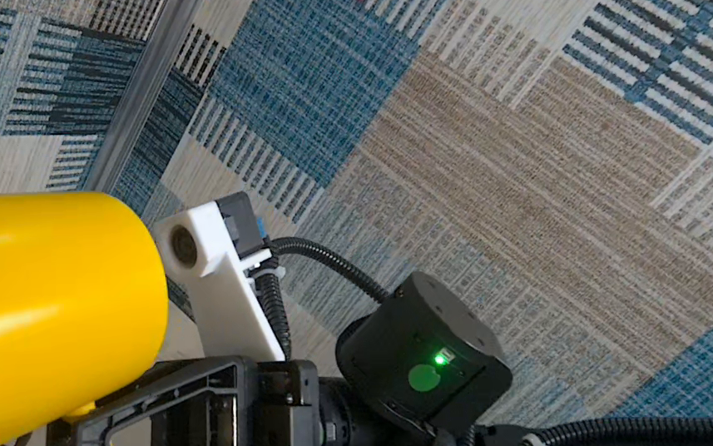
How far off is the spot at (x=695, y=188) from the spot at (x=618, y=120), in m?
0.097 meters
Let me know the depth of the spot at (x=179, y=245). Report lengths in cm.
26.0 centimeters
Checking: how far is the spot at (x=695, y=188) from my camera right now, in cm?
68.0 centimeters
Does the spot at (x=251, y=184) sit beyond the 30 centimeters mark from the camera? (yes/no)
Yes
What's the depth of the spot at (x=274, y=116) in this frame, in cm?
77.5 centimeters
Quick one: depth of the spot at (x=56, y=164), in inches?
28.7 inches
